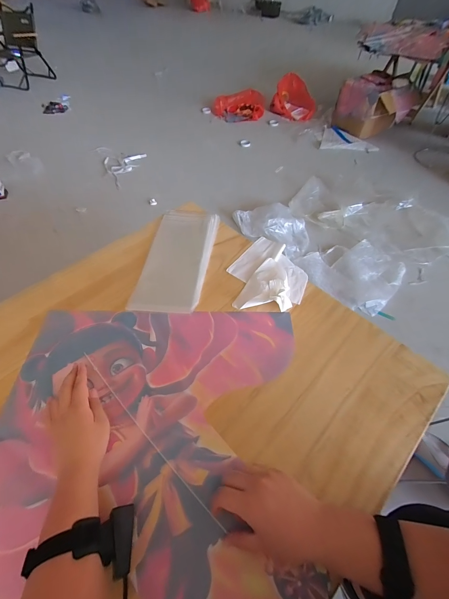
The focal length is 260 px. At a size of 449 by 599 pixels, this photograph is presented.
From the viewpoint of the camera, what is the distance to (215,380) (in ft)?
1.589

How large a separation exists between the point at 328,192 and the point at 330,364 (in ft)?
4.117

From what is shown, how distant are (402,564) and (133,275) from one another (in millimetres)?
643

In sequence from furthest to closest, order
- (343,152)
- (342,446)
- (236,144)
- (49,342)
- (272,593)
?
(236,144) > (343,152) > (49,342) > (342,446) > (272,593)

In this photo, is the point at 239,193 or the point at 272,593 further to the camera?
the point at 239,193

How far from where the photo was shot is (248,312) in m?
0.572

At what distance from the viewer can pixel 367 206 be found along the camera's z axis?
1.480 metres

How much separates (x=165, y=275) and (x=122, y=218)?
3.589ft

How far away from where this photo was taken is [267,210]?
4.658 feet

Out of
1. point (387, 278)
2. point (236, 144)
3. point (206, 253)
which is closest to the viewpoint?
point (206, 253)

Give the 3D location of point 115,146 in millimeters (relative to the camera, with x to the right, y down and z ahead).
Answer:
(-812, -1136, 1937)

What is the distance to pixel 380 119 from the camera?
5.358ft

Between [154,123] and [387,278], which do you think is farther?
[154,123]

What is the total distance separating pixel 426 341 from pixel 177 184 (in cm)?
170.5

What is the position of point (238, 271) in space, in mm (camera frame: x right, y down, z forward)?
(34, -69, 638)

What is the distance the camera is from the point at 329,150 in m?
1.735

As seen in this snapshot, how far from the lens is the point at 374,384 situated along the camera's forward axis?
47.9cm

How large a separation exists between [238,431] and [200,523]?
0.418ft

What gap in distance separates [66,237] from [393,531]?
1.695 m

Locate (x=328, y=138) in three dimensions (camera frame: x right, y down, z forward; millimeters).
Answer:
(734, -1129, 1833)

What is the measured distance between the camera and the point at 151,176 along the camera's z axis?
1.782 meters

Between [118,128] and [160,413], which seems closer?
[160,413]

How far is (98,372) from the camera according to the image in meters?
0.489
